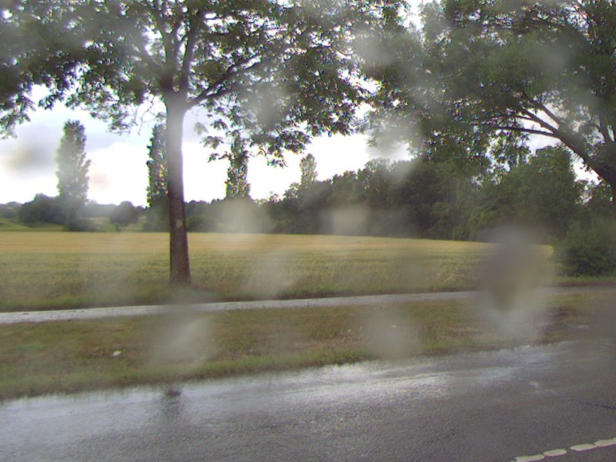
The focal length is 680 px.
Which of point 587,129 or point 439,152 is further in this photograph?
point 587,129

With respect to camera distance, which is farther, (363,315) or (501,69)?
(501,69)

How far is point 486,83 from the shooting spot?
62.6 feet

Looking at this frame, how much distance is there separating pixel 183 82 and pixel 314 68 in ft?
25.3

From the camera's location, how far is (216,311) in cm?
1159

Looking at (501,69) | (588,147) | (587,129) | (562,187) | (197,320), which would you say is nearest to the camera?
(197,320)

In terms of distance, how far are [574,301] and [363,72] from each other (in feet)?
21.7

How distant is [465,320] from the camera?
428 inches

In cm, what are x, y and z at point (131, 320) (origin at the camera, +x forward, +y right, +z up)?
(1081, -260, -130)

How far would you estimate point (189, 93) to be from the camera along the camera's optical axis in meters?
18.1

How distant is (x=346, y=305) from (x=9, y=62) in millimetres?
6752

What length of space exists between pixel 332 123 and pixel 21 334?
8733 mm

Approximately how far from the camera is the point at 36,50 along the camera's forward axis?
39.9 ft

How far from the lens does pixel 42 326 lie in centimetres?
1041

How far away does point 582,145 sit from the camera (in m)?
20.5

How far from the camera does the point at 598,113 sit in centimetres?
1832

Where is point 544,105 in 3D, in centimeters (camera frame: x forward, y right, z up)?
(2302, 836, 426)

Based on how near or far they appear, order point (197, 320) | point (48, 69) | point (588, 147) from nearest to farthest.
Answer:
point (197, 320) → point (48, 69) → point (588, 147)

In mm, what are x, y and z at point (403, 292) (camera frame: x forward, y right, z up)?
(15180, 2152, -1330)

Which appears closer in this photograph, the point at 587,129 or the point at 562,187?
the point at 587,129

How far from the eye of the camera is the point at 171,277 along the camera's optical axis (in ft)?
54.2

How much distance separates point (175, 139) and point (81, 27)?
483 cm

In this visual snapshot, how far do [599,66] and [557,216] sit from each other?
61351 millimetres
